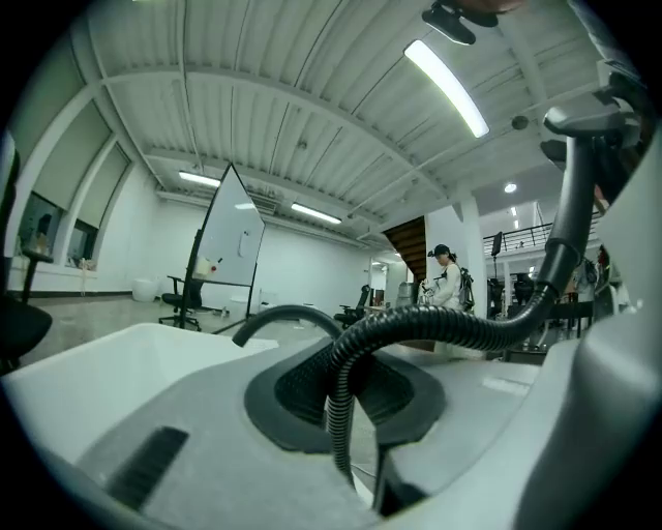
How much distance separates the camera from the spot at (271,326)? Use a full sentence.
The spot at (271,326) lies at roughly 3.06 meters from the camera.

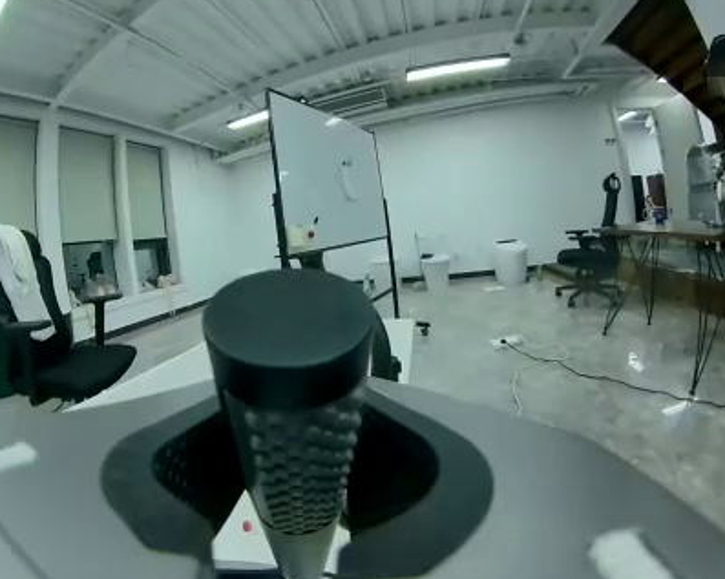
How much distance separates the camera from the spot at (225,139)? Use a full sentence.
The spot at (225,139) lies at roughly 3.86 meters from the camera.

